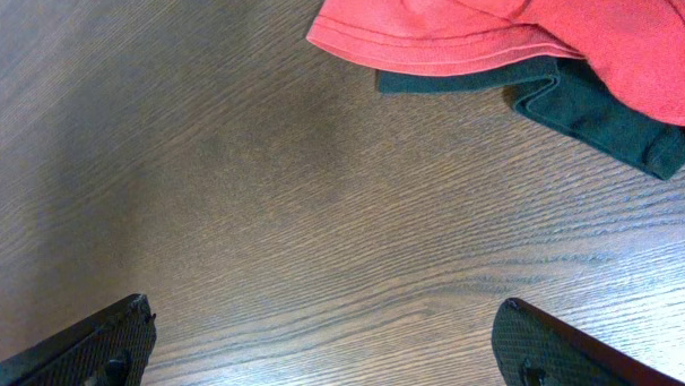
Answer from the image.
up/down in my cam frame to face the dark green garment at <598, 108>
(a) down
(b) up
(b)
Find the left/right offset of the red garment at <508, 11> relative to the tips of the gripper.
(a) left by 0.09m
(b) right by 0.09m
(b)
Left or right of the claw is the dark green garment at <598, 108>?
(a) right
(b) left
(a)
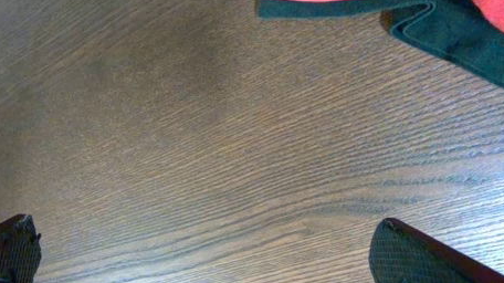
up/down in my cam frame to face the dark green garment at <479, 45>
(a) up
(b) down
(a)
Find the left/right offset of the dark green garment at <479, 45> relative to the tips of the gripper.
(a) right by 0.14m
(b) left by 0.14m
(a)
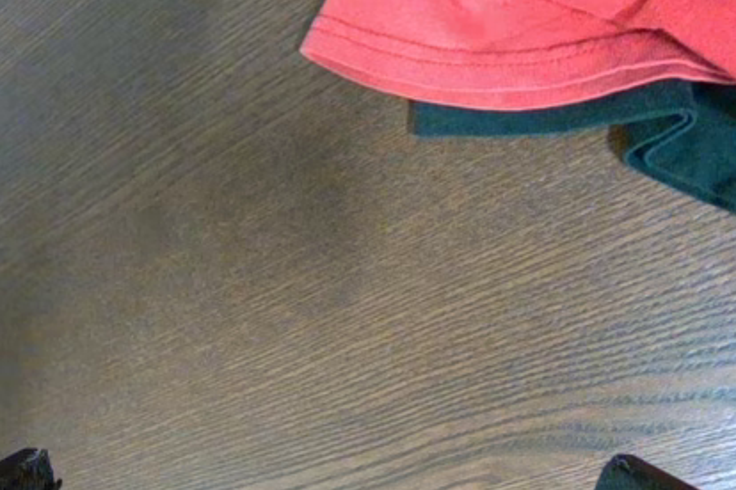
up/down in my cam frame to face the red garment at <598, 16>
(a) up
(b) down
(a)
Find the left/right offset of the red garment at <598, 16> relative to the tips of the gripper.
(a) left by 0.09m
(b) right by 0.09m
(b)
